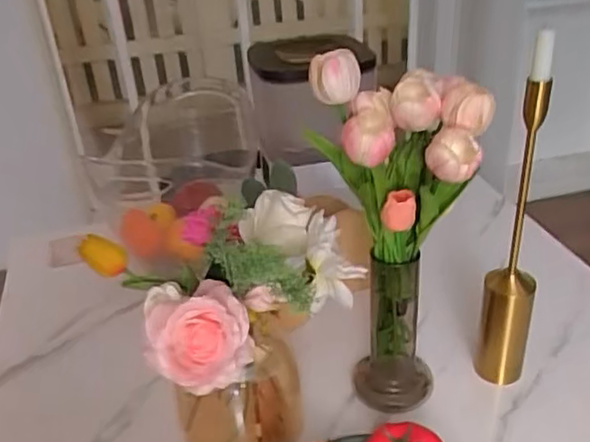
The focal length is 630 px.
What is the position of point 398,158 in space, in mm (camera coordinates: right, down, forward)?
(103, -62, 629)

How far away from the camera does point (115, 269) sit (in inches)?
23.62

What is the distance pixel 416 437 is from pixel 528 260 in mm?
415

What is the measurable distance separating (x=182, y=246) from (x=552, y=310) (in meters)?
0.566

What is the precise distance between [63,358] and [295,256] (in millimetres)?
438

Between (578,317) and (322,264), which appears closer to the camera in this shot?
(322,264)

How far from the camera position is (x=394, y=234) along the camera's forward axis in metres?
0.646

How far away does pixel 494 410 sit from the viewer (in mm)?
746

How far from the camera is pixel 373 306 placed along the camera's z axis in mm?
726

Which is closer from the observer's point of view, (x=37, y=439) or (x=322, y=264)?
(x=322, y=264)

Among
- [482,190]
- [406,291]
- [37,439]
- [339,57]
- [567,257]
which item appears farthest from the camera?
[482,190]

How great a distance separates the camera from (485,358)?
775mm

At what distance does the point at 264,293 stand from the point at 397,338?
0.220 meters

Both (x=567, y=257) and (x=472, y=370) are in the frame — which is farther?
(x=567, y=257)

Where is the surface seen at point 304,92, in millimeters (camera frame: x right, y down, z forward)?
(15, -185, 920)

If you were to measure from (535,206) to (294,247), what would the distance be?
7.528 feet

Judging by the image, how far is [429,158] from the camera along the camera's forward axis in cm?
54.8

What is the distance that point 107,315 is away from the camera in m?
0.923

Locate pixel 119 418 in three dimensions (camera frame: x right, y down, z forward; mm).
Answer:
(-214, 241, 768)

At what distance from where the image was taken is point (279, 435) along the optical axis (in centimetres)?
73.2

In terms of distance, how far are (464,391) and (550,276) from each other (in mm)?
256

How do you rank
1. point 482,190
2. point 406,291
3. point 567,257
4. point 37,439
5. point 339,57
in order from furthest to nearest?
point 482,190, point 567,257, point 37,439, point 406,291, point 339,57

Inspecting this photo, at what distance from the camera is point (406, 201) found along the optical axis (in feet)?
1.970
